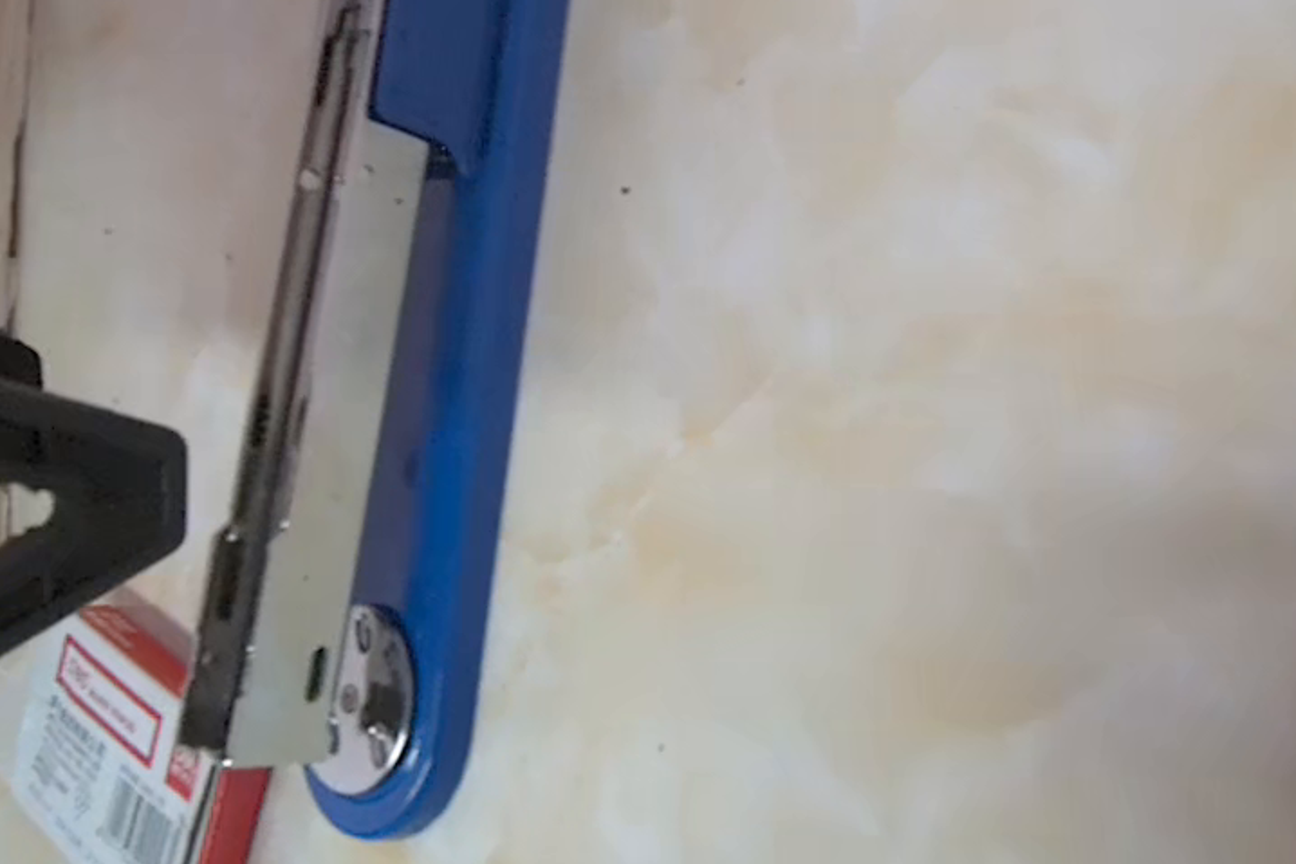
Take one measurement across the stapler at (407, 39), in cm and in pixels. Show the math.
Real span ≈ 3.7 cm
Opposite edges: (323, 24), (558, 66)
Span in the image = √((558 − 323)² + (66 − 24)²) = 239 px
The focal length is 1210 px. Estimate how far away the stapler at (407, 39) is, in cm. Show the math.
Distance = focal length × real span / span in the image = 1210 × 3.7 / 239 = 18.7 cm
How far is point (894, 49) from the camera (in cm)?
17.0
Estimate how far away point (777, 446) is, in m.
0.171
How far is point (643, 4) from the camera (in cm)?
20.0
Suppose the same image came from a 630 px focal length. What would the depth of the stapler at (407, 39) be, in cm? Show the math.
Distance = focal length × real span / span in the image = 630 × 3.7 / 239 = 9.8 cm
